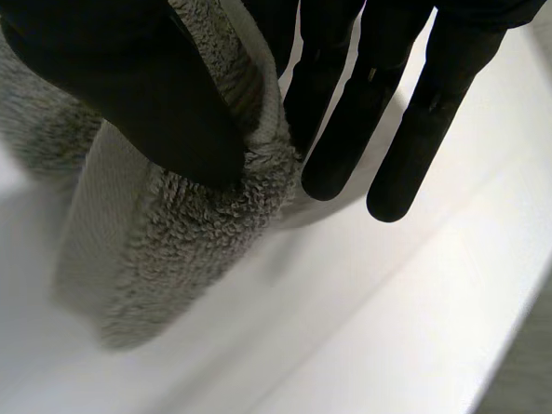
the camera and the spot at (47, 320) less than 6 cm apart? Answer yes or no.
No.
